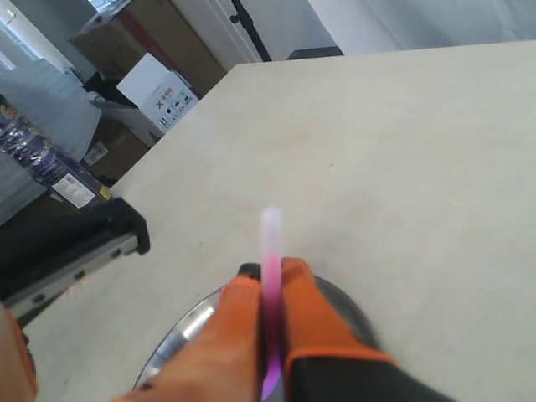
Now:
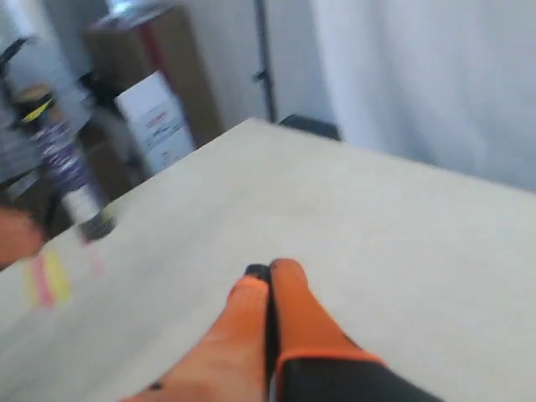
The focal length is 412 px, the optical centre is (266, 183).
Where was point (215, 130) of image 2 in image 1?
hidden
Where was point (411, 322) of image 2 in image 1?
[421, 221]
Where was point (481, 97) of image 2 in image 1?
out of view
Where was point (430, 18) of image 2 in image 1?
out of view
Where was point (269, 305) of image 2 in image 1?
on the gripper
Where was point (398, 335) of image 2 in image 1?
[405, 241]
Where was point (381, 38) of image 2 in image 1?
out of view
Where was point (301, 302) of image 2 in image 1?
on the gripper
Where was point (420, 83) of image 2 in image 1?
out of view
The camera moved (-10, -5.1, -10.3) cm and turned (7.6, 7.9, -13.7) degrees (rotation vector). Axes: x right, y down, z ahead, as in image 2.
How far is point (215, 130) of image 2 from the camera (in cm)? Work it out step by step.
Same point in image 1: hidden, so can't triangulate
Depth ~ 272.1 cm
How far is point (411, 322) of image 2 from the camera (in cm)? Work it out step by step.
Same point in image 1: (421, 221)
Lens distortion: small
Without the rotation = (421, 221) rotated by (-7.6, -7.9, 13.7) degrees = (343, 303)
Shift in x = 343 - 411 = -68 px
Pixels from centre = 343 - 266 = 77 px
Depth = (focal length * move right - pixels from centre * move ahead) / shift = (412 * (-10) - 77 * (-10.3)) / (-68) = (-4120 - (-793.1)) / (-68) = -3326.9 / (-68) = 48.9 cm
